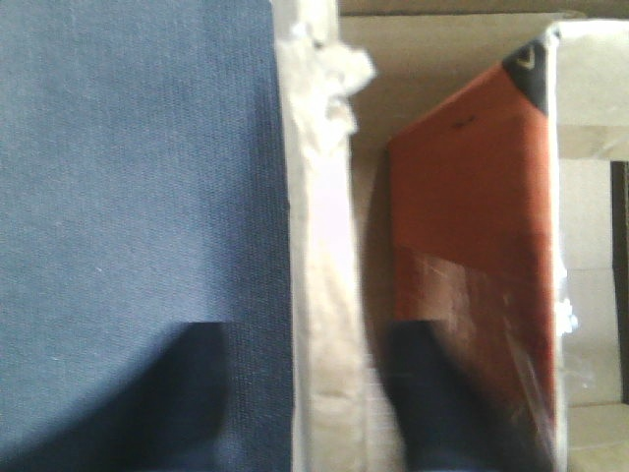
Operator: Need depth of the pale cardboard wall @ <318, 245> from the camera. A rough figure will do. Write numbers in words.
Robot: seventy-two millimetres
Operator: Which is at a greater distance from the camera, the reddish-brown panel or the spot at <70, 319>?
Robot: the spot at <70, 319>
Operator: Could you estimate how far the spot at <144, 108> is from the camera? A rough figure will do. Write numbers in words.
Robot: two hundred forty-six millimetres
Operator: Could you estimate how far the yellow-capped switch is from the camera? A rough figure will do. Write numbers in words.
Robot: not visible
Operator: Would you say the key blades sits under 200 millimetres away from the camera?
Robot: not in view
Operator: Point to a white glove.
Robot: not in this picture
